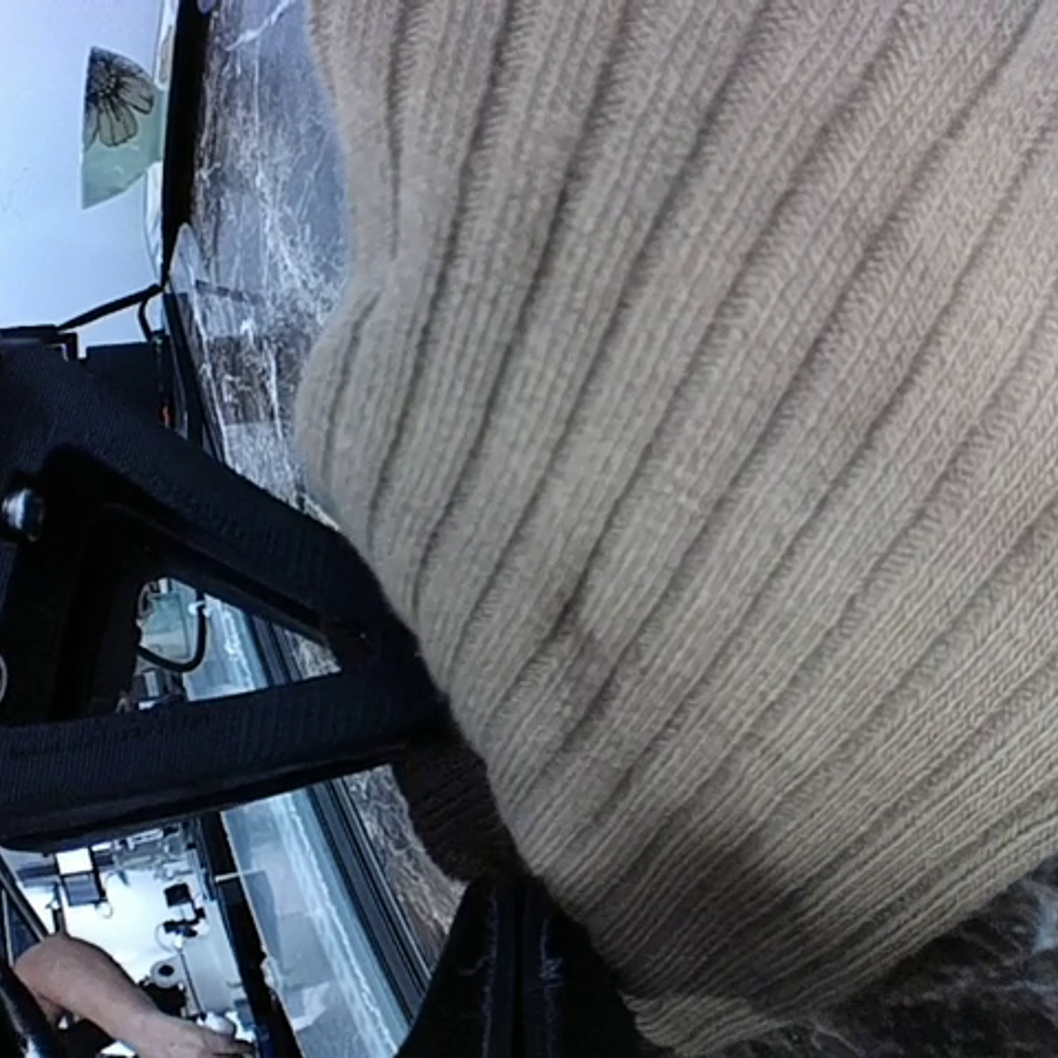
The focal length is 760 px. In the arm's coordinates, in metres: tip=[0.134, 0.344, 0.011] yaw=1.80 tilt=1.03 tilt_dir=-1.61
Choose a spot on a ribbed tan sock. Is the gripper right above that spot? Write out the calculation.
Ribbed tan sock: at (770, 417)
Spot straight below the gripper: (557, 898)
Offset right in the image: about 0.029 m
Offset up in the image: about 0.067 m
Image right, in the arm's axes = (cos(yaw), sin(yaw)) = (cos(1.80), sin(1.80)) = (-0.227, 0.974)
Image up, in the arm's axes = (-sin(yaw), cos(yaw)) = (-0.974, -0.227)
Move = offset right * image right + offset up * image up = 0.029 * (-0.227, 0.974) + 0.067 * (-0.974, -0.227) = (-0.072, 0.013) m
Goal = tip + move = (0.134, 0.344) + (-0.072, 0.013) = (0.062, 0.357) m
Length of the move = sqrt((-0.072)^2 + 0.013^2) = 0.073 m
Lined up (within 0.02 m)? 0.073 >= 0.02, so no
